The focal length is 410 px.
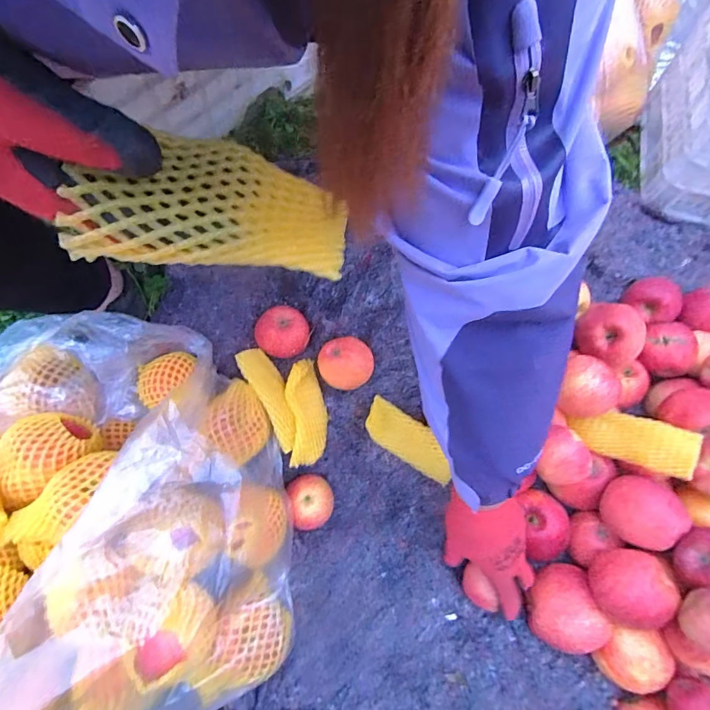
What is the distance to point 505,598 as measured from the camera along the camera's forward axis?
47.8 cm

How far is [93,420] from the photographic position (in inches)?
20.41

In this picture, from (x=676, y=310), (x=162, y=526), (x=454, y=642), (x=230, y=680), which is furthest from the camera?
(x=676, y=310)

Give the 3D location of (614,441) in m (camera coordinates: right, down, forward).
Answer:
(0.334, 0.111, 0.524)

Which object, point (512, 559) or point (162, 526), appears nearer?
point (162, 526)

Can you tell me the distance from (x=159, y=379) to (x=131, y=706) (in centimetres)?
35.0

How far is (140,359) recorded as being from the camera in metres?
0.575

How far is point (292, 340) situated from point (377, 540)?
30.9 centimetres

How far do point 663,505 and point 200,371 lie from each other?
0.590 m

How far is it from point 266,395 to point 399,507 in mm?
255

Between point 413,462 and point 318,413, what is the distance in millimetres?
151

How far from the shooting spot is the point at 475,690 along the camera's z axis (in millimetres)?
486

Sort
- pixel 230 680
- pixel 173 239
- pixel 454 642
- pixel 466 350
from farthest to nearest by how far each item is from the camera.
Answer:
pixel 454 642 → pixel 230 680 → pixel 466 350 → pixel 173 239

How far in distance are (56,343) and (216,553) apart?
361 millimetres

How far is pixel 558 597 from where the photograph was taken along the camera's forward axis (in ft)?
1.601

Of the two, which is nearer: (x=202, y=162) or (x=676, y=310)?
(x=202, y=162)

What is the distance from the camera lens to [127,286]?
58.2cm

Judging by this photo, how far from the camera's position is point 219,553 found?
41.2cm

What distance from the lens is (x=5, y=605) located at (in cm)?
42.0

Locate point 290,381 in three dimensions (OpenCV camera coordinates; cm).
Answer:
(-9.1, 3.7, 57.3)

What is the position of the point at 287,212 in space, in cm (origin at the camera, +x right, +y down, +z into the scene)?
(-3.9, -8.3, 23.8)

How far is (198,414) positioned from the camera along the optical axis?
1.655 feet

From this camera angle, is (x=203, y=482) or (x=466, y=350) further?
(x=203, y=482)
